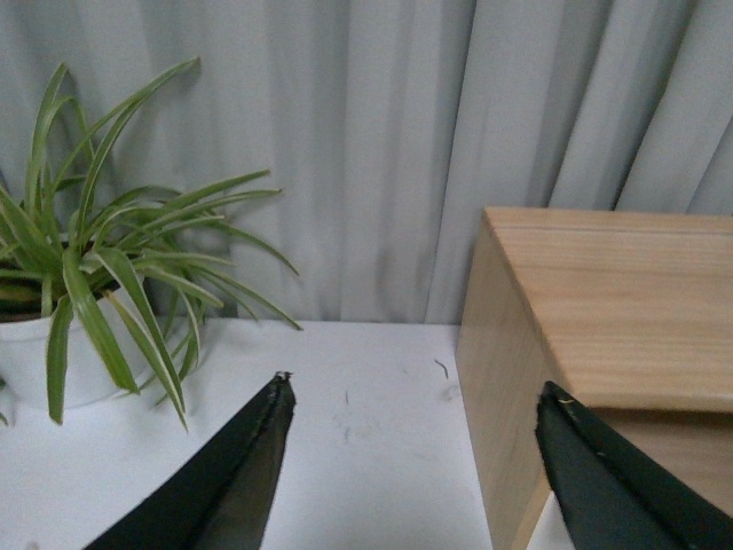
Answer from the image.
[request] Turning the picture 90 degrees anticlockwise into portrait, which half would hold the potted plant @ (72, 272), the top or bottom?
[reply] Bottom.
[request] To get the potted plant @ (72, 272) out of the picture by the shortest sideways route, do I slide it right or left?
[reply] Left.
